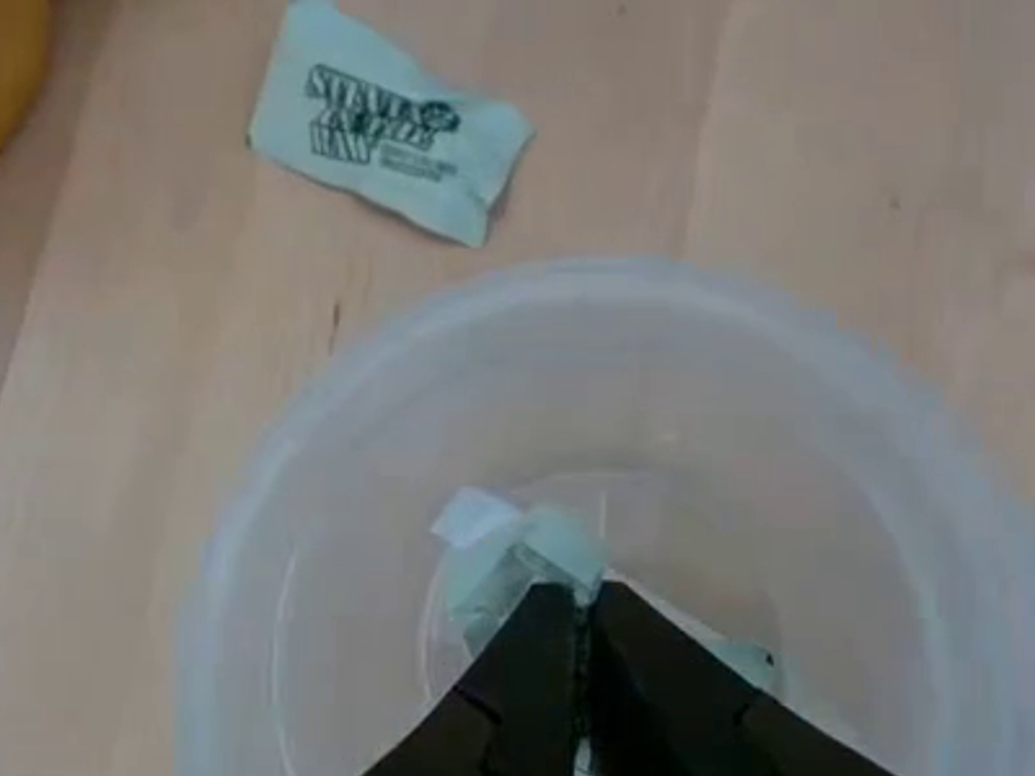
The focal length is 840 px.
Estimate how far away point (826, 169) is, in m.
0.164
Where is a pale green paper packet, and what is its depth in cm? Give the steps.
Location: (363, 125)
Endpoints: (270, 68), (507, 173)
Size in the image = √((507 − 270)² + (173 − 68)²) = 259 px
Real size ≈ 5.5 cm
Distance from the camera = focal length × real size ÷ size in the image = 840 × 5.5 ÷ 259 = 17.8 cm
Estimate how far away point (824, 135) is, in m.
0.166
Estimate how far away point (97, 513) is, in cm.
17.7
